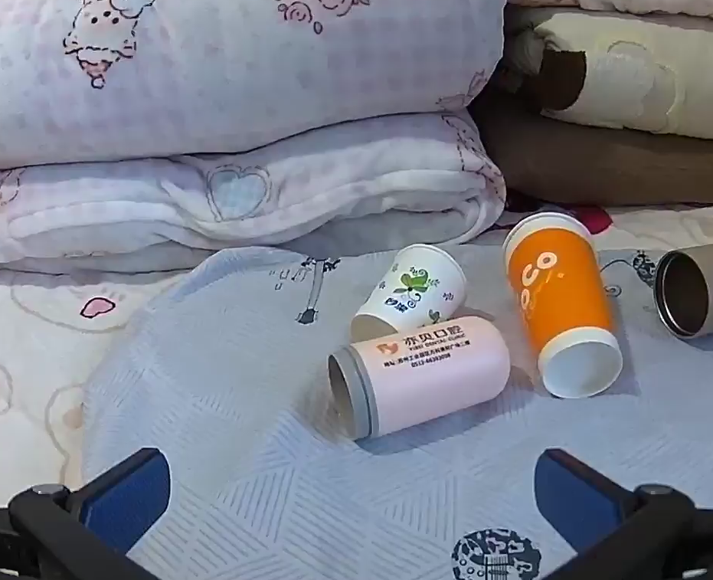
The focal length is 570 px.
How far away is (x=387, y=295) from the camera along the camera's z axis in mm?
421

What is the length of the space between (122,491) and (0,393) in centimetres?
43.7

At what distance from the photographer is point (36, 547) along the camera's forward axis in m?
0.074

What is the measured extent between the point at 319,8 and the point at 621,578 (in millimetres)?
515

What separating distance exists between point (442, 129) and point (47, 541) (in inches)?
22.47

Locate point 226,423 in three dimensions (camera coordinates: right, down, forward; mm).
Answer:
(-92, 94, 390)

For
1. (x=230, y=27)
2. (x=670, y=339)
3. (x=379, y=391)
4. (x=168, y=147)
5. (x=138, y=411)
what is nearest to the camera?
(x=379, y=391)

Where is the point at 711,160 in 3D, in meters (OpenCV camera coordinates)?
(0.488, -0.183, 0.662)

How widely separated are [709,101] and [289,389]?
636mm

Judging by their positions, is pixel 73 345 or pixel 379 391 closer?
pixel 379 391

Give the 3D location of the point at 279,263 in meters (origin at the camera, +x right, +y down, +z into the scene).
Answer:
(-0.079, -0.027, 0.582)

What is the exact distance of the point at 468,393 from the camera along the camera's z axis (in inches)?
14.29

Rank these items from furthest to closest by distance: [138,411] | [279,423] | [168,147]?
[168,147]
[138,411]
[279,423]

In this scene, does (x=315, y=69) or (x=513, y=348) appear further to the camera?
(x=315, y=69)

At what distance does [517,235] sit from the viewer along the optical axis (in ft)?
1.506

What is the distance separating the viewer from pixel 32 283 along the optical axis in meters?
0.590

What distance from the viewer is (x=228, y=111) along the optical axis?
53.0cm

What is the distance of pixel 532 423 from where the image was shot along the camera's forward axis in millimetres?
372

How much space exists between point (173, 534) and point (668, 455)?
32.5 centimetres

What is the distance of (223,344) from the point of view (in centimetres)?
46.9

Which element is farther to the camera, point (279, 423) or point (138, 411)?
point (138, 411)

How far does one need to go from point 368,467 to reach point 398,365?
0.068 m

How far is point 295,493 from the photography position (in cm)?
33.0
